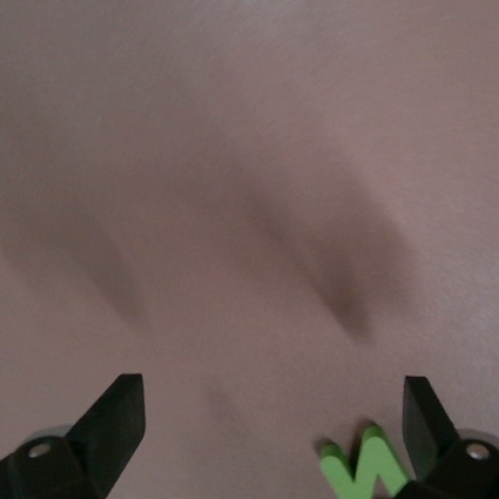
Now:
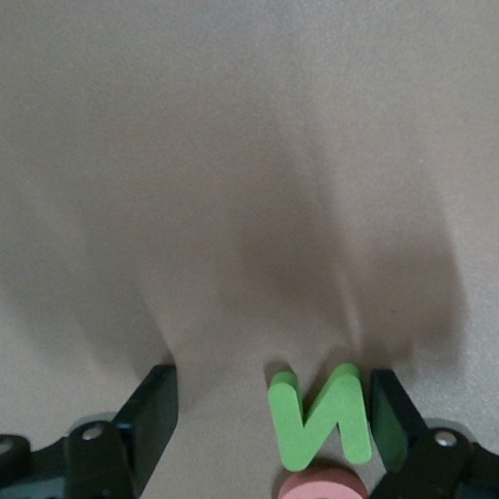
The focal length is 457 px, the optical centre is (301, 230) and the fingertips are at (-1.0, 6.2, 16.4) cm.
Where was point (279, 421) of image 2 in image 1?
[335, 484]
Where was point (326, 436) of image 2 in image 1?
[373, 486]
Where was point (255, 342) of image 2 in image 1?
[296, 416]
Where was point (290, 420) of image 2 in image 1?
[343, 481]
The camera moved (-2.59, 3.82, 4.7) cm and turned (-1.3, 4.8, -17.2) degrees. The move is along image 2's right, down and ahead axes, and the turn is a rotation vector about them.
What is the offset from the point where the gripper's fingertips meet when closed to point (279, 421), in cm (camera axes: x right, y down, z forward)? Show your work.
Same point in image 1: (335, 484)
Lens distortion: small
Without the rotation = (335, 484) rotated by (1.3, -4.8, 17.2) degrees = (223, 465)
Disparity in x = 223 - 279 = -56 px
Pixels from centre = 223 - 301 = -78 px
Depth = (focal length × move right - pixels from centre × move ahead) / disparity = (457 × (-2.59) - (-78) × 4.7) / (-56) = (-1183.63 - (-366.6)) / (-56) = -817.03 / (-56) = 14.6 cm
Right of the camera = (x - centre x) × depth / focal length = (279 - 301) × 14.6 / 457 = -0.7 cm
Down from the camera = (y - centre y) × depth / focal length = (421 - 230) × 14.6 / 457 = 6.1 cm
From the fingertips = (right, down, depth) - fingertips = (-0.7, 6.1, 14.6) - (-1.0, 6.2, 16.4) = (0.3, -0.1, -1.8) cm
Between the fingers? yes
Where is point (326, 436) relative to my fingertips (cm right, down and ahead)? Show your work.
Same point in image 1: (373, 486)
Lens distortion: small
Without the rotation = (373, 486) rotated by (1.3, -4.8, 17.2) degrees = (258, 476)
Disparity in x = 258 - 326 = -68 px
Pixels from centre = 258 - 301 = -43 px
Depth = (focal length × move right - pixels from centre × move ahead) / disparity = (457 × (-2.59) - (-43) × 4.7) / (-68) = (-1183.63 - (-202.1)) / (-68) = -981.53 / (-68) = 14.4 cm
Right of the camera = (x - centre x) × depth / focal length = (326 - 301) × 14.4 / 457 = 0.8 cm
Down from the camera = (y - centre y) × depth / focal length = (436 - 230) × 14.4 / 457 = 6.5 cm
From the fingertips = (right, down, depth) - fingertips = (0.8, 6.5, 14.4) - (-1.0, 6.2, 16.4) = (1.8, 0.3, -2.0) cm
Between the fingers? yes
